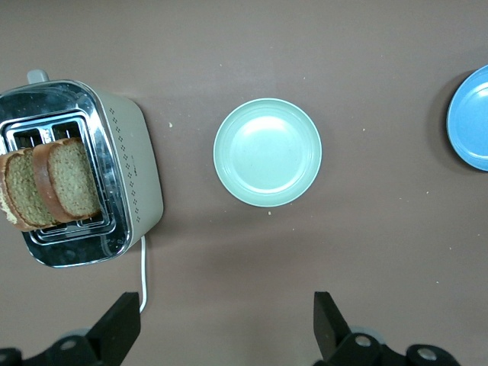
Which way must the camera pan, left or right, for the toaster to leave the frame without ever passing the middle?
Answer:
right
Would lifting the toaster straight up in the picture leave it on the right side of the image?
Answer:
no
